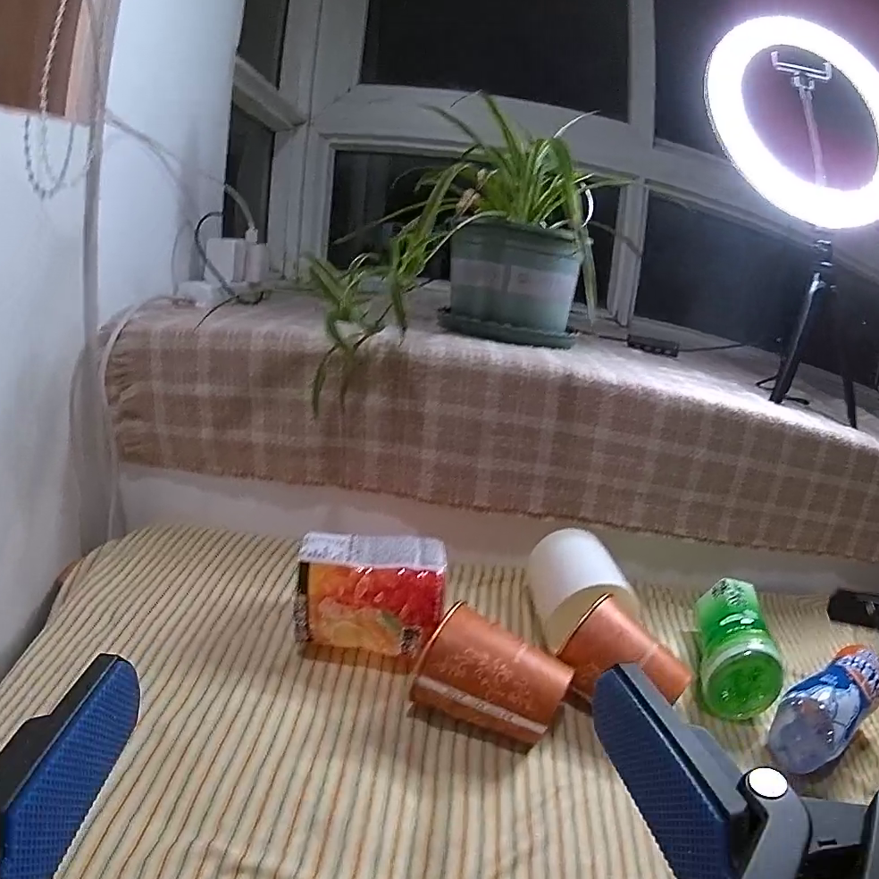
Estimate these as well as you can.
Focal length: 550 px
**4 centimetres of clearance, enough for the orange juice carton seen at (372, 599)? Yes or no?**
No.

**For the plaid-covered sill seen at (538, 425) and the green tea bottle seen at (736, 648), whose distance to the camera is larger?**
I think the plaid-covered sill.

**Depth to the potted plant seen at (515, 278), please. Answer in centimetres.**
Somewhere near 46.8 centimetres.

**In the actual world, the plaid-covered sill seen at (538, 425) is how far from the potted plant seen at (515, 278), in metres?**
My estimate is 0.153 metres.

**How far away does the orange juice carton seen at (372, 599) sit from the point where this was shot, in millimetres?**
About 339 millimetres.

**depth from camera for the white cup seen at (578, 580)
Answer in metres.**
Roughly 0.359 metres from the viewpoint.

